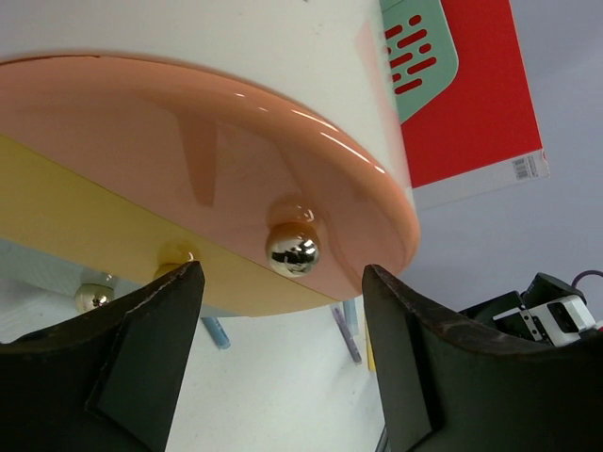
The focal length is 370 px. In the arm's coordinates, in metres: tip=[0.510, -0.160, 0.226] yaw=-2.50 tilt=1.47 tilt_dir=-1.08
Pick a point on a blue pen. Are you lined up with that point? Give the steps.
Blue pen: pixel (214, 329)
Where the gripper would land if it went straight down: (281, 271)
Gap right in the image ≈ 0.149 m, after correcting for the viewing angle (in raw pixels, the point is left of the landing spot)
Gap up in the image ≈ 0.035 m, after correcting for the viewing angle (in raw pixels, the point is below the landing spot)
Image right, in the arm's axes = (cos(yaw), sin(yaw)) = (cos(-2.50), sin(-2.50)) = (-0.801, -0.598)
Image up, in the arm's axes = (-sin(yaw), cos(yaw)) = (0.598, -0.801)
Move = gap right · image right + gap up · image up = 0.149 · (-0.801, -0.598) + 0.035 · (0.598, -0.801) = (-0.098, -0.117) m
New position = tip + move = (0.510, -0.160) + (-0.098, -0.117) = (0.412, -0.277) m
Length of the move = √((-0.098)² + (-0.117)²) = 0.153 m
Lined up (within 0.02 m)? 0.153 ≥ 0.02, so no
